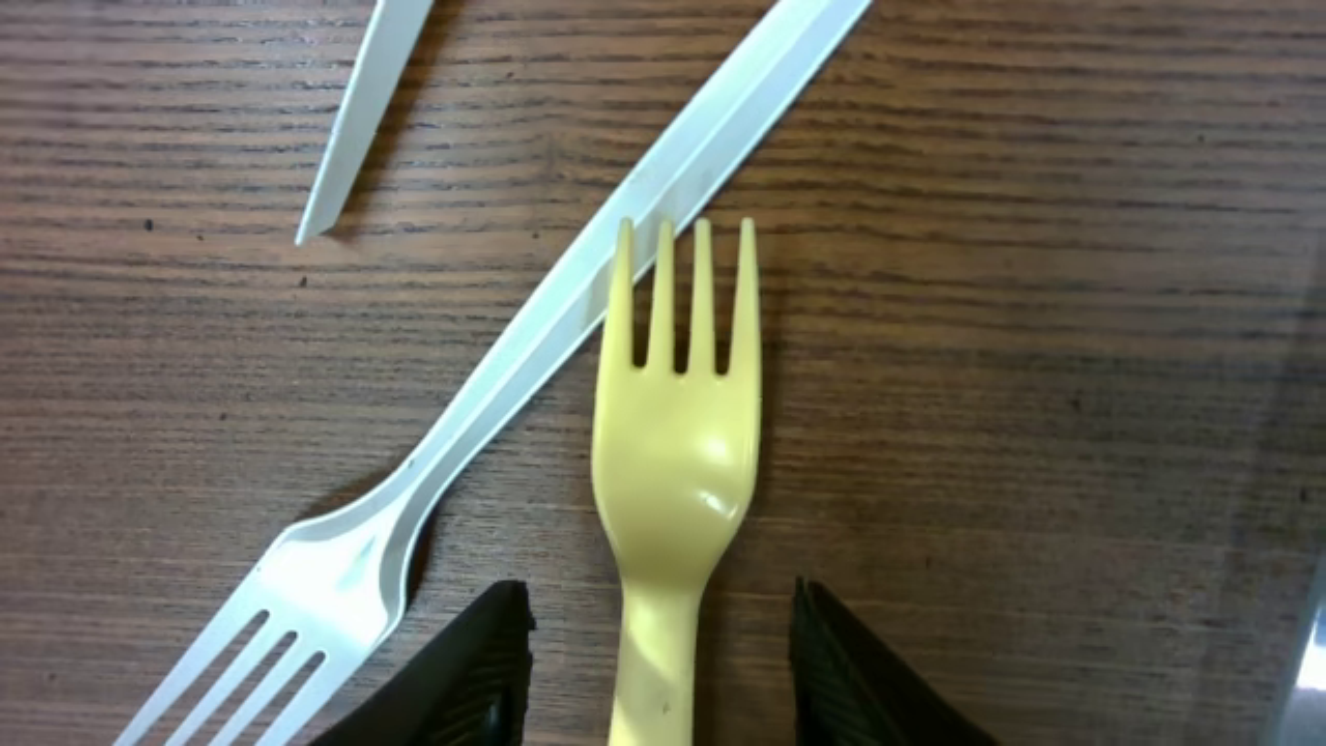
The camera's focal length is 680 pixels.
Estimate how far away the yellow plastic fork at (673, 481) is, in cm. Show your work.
Physical span ~ 2.4 cm
Endpoints: (592, 479), (754, 483)
Apparent span = sqrt((754 - 592)**2 + (483 - 479)**2) = 162 px
Depth = focal length * physical span / apparent span = 680 * 2.4 / 162 = 10.1 cm
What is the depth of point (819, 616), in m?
0.080
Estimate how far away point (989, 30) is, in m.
0.090
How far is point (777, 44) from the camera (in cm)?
9.1
